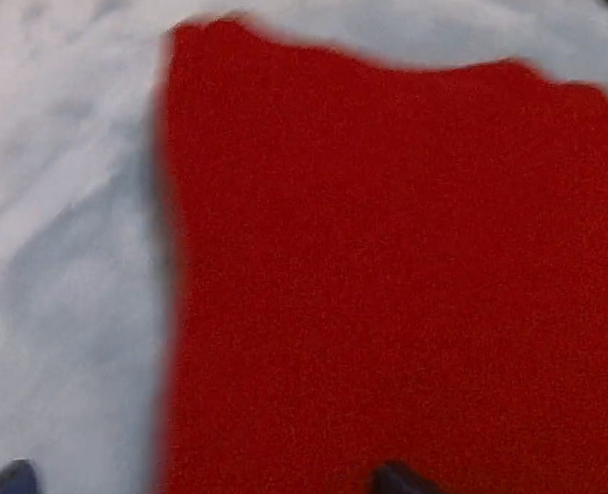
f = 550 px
Query: Figure out whether pixel (348, 83) or the red cloth at (447, 301) is nearer the camera.
Result: the red cloth at (447, 301)
Query: Along the viewing direction, how far away is pixel (606, 189)?
Result: 0.274 m
Query: Who's closer to the camera, pixel (79, 123) or pixel (491, 411)?
Result: pixel (491, 411)
Query: Which one is more in the foreground, pixel (17, 347) or pixel (577, 6)?
Result: pixel (17, 347)
Query: Guess how far pixel (596, 326) is from the lens.
Result: 0.214 m
Query: In the actual world, pixel (596, 326) is how far from the red cloth at (447, 301)?
Result: 0.074 m
